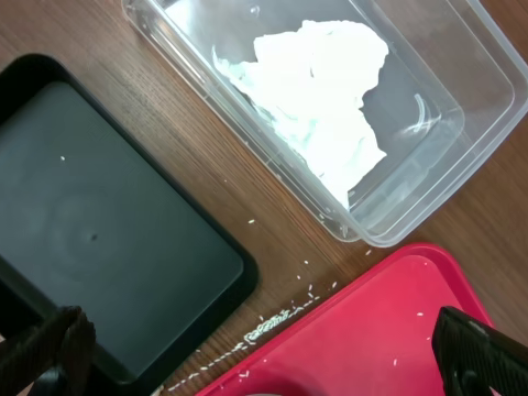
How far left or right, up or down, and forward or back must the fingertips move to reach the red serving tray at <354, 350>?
93mm to the right, 226mm down and 187mm forward

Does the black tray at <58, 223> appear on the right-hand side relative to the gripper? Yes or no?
no

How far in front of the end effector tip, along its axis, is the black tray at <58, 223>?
206mm

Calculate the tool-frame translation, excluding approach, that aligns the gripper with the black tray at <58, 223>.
184mm to the left and 89mm down

